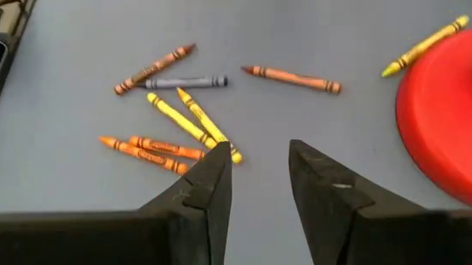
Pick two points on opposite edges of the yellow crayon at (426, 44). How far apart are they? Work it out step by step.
True size ≈ 9.3 cm
Opposite edges: (381, 76), (468, 16)
Size in the image = √((468 - 381)² + (76 - 16)²) = 106 px
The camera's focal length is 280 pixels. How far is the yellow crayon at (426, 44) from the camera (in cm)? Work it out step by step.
Distance = focal length × true size / size in the image = 280 × 9.3 / 106 = 24.6 cm
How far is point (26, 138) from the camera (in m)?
0.275
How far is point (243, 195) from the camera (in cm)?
22.7
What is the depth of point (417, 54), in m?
0.238
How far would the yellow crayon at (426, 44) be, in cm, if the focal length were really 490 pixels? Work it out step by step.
Distance = focal length × true size / size in the image = 490 × 9.3 / 106 = 43.0 cm
